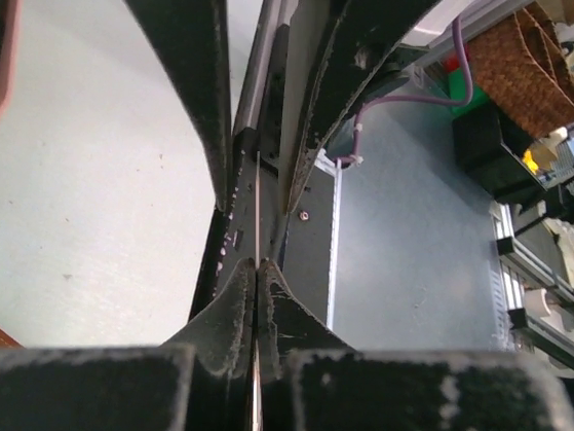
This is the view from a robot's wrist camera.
Operator: Find the depth of the surface at (447, 130). Give it in cm. Digits only.
Robot: 75.6
Operator: Tell me whether the surface at (505, 245) is closer to the camera than the surface at (305, 172). (yes/no)
Robot: no
Operator: The surface at (305, 172) is how far from the surface at (11, 291) (cm)? Digits only.
Robot: 19.2
Operator: Which of these is closer to the viewer: the surface at (444, 145) or the surface at (11, 291)?
Robot: surface at (11, 291)
Operator: Has the surface at (36, 239) got more than 20 cm of space between it and the camera? (yes/no)
Robot: yes
Operator: How far from the camera would you say the surface at (45, 97) is (cm)? Digits only.
Robot: 28.7
Operator: Could you work out the distance between the surface at (36, 239) and the surface at (447, 130) (cm)? Digits only.
Robot: 67.1
Operator: What's the spatial distance between the surface at (45, 97) and the surface at (444, 145) (cm)? Digits only.
Robot: 60.3
